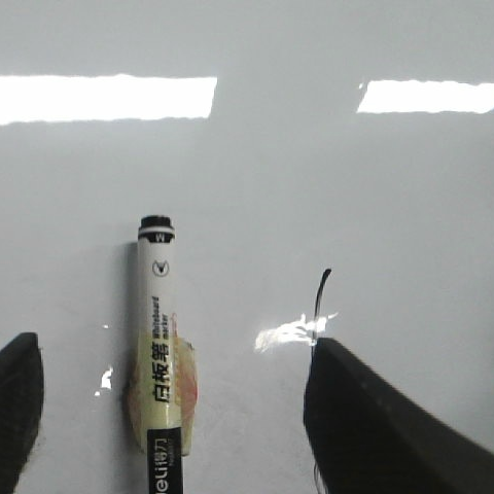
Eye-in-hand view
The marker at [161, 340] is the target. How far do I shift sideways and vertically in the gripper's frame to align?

left: 1 centimetre; down: 3 centimetres

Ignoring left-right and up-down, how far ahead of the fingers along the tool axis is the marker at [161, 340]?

around 6 centimetres

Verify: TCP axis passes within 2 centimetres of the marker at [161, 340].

no

